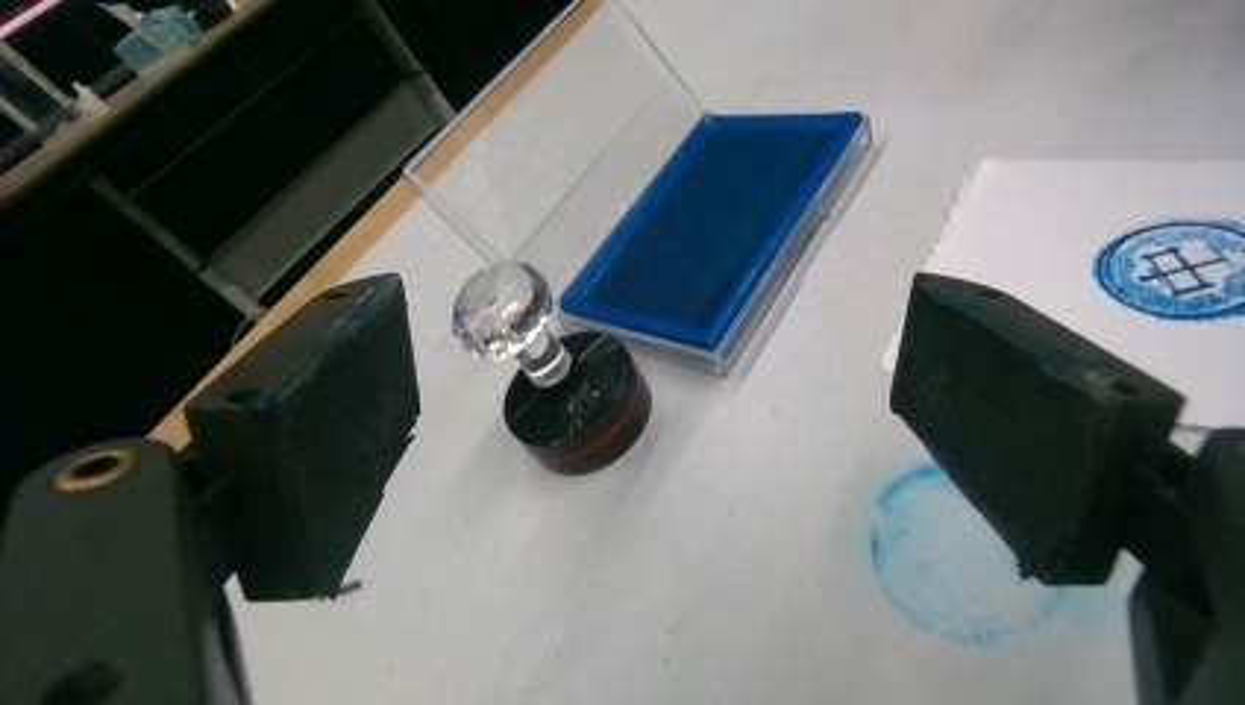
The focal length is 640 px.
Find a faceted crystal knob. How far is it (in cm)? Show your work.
Pixel: (503, 304)
Opposite edges: (466, 343), (548, 318)
Apparent span = √((548 − 466)² + (343 − 318)²) = 86 px
Physical span ≈ 2.6 cm
Depth = focal length × physical span ÷ apparent span = 640 × 2.6 ÷ 86 = 19.3 cm
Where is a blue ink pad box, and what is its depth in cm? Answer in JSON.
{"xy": [676, 286], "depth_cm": 25.7}
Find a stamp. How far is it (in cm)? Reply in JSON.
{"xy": [1170, 268], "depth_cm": 19.0}
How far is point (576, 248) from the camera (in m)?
0.328
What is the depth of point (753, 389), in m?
0.227
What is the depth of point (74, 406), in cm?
141.5
